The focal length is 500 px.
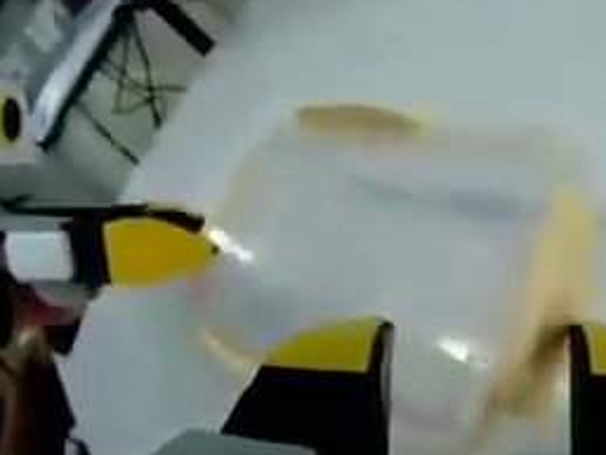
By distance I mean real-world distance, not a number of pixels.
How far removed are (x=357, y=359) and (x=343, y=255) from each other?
187 mm

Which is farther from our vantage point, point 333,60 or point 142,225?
point 333,60

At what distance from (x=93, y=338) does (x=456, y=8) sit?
1.588 ft

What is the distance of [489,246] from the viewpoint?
21.5 cm

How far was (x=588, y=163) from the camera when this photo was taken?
0.19 meters

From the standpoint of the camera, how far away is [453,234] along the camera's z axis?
0.23 metres

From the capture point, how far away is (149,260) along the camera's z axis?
0.21m

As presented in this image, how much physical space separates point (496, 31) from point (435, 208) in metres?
0.12

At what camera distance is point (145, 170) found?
2.010 feet

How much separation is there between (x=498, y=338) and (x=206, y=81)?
20.43 inches

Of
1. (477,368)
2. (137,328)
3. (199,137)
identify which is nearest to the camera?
(477,368)

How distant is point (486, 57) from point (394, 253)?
5.07 inches

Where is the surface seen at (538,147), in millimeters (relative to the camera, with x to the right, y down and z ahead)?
(111, -36, 215)

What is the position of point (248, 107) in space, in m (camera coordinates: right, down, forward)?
(-0.055, -0.112, 0.475)

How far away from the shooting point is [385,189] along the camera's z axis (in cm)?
28.1

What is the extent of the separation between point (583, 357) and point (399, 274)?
0.523ft

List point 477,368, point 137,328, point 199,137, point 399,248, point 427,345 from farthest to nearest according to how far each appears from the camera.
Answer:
point 199,137 → point 137,328 → point 399,248 → point 427,345 → point 477,368

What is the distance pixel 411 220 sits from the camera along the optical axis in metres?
0.26

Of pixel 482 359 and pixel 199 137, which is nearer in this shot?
pixel 482 359

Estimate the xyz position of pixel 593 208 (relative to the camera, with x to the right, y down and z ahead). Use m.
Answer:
(0.118, -0.004, 0.182)

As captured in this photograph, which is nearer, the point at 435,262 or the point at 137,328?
the point at 435,262

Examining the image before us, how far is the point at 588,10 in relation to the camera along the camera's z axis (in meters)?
0.22

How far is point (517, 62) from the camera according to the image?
24.8 cm
